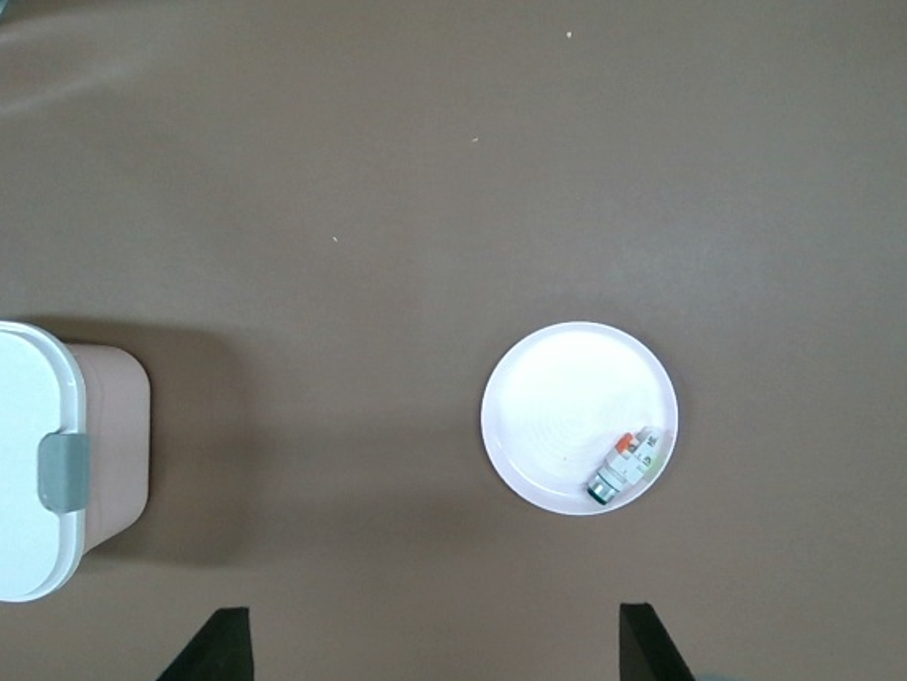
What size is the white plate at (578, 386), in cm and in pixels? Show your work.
Actual span ≈ 18.5 cm
Edges: (481, 418), (677, 418)
Apparent span = 677 − 481 = 196 px
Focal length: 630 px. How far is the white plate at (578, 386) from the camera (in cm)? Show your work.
Distance from the camera = focal length × actual span / apparent span = 630 × 18.5 / 196 = 59.5 cm
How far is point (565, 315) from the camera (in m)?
0.603
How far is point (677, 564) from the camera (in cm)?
60.8
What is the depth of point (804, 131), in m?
0.563
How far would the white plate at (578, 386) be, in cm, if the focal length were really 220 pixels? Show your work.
Distance from the camera = focal length × actual span / apparent span = 220 × 18.5 / 196 = 20.8 cm
